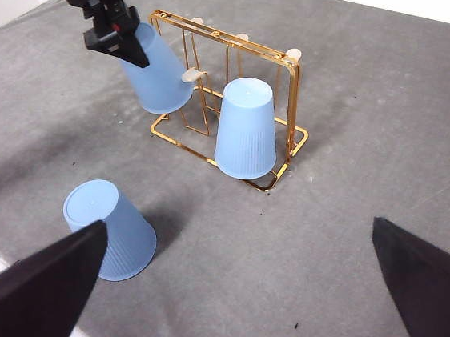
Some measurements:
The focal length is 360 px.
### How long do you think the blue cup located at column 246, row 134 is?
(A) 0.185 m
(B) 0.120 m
B

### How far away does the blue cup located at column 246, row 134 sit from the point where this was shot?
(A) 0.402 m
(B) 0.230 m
A

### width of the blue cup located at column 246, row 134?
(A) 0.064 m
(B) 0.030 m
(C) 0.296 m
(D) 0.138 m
A

